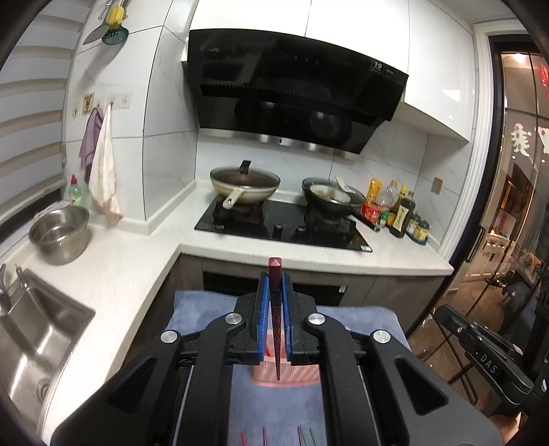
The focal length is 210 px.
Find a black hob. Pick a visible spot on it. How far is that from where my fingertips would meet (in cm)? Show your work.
Where the fingertips would meet: at (274, 277), depth ≈ 13.1 cm
Black hob: at (267, 220), depth ≈ 95.7 cm
Forward = object depth − fingertip depth = 95.7 − 13.1 = 82.6 cm
Right of the fingertips ≈ -3.2 cm
Down from the fingertips ≈ -4.4 cm
Straight-line distance = √(forward² + right² + down²) = √(82.6² + (-3.2)² + (-4.4)²) = 82.8 cm
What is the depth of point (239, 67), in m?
0.640
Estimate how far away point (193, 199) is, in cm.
104.4
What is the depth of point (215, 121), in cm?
96.2
